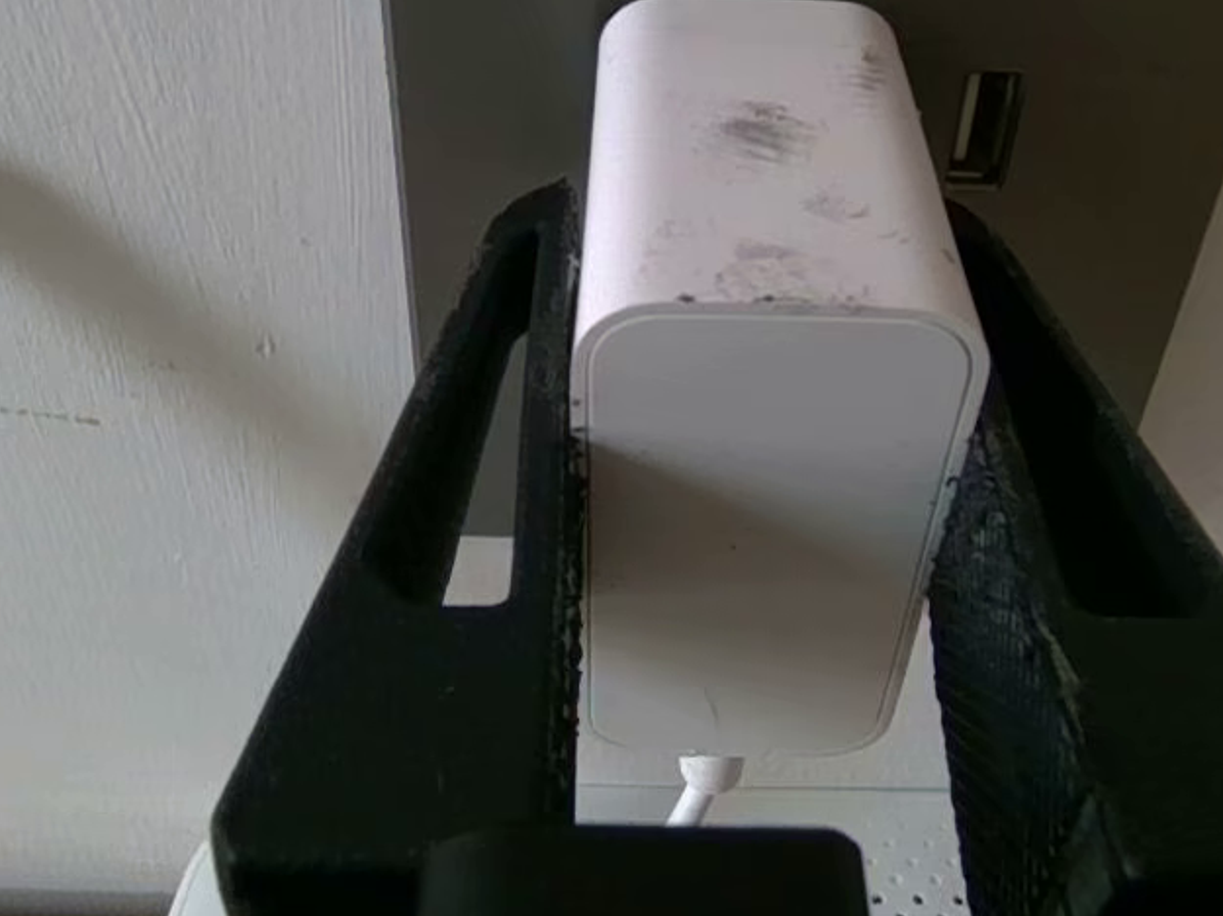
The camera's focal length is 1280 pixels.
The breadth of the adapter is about 30 millimetres.
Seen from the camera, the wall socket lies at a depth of 126 millimetres.
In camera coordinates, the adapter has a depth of 92 millimetres.
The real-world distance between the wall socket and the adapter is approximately 59 millimetres.
